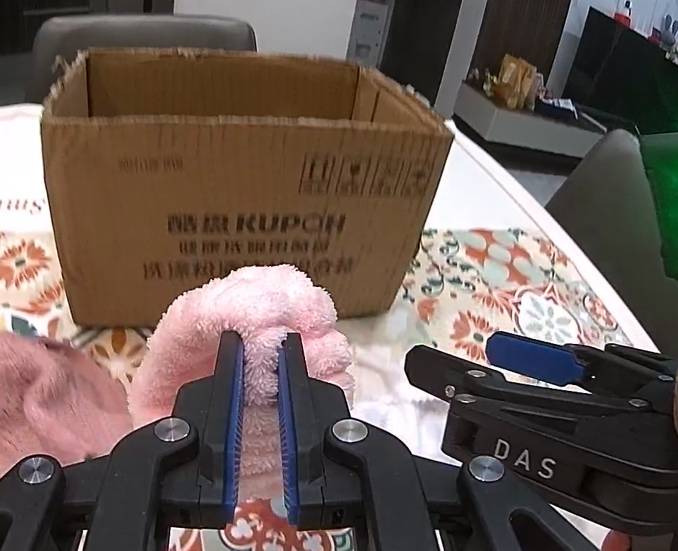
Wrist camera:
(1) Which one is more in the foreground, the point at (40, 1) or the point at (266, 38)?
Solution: The point at (266, 38) sits closer.
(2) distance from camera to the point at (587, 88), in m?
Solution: It's about 2.59 metres away.
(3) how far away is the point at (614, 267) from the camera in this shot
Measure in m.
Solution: About 0.56 metres from the camera.
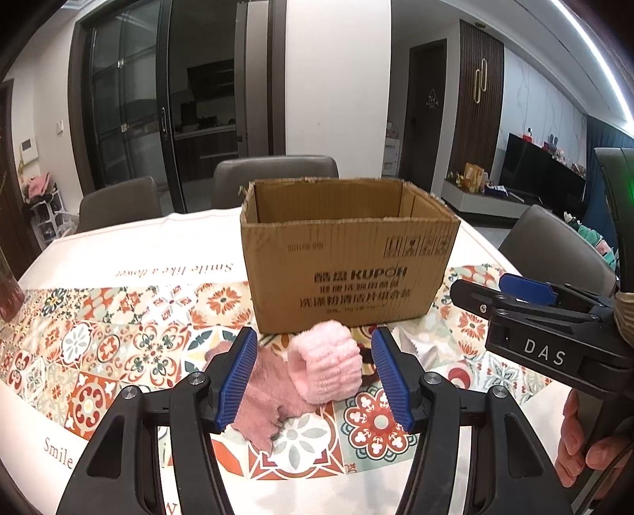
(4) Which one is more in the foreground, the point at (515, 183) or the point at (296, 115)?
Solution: The point at (296, 115) sits closer.
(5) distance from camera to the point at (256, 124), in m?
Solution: It's about 1.31 metres away.
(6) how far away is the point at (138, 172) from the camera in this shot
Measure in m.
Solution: About 1.29 metres from the camera.
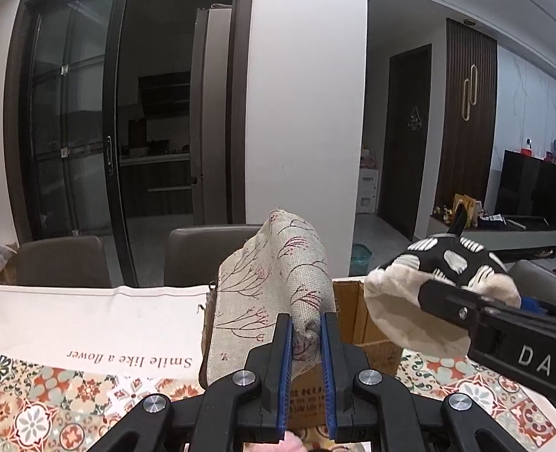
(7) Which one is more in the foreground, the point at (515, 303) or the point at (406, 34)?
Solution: The point at (515, 303) sits closer.
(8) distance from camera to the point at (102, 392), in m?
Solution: It's about 0.37 metres away.
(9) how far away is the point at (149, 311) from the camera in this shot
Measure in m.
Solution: About 0.60 metres from the camera.
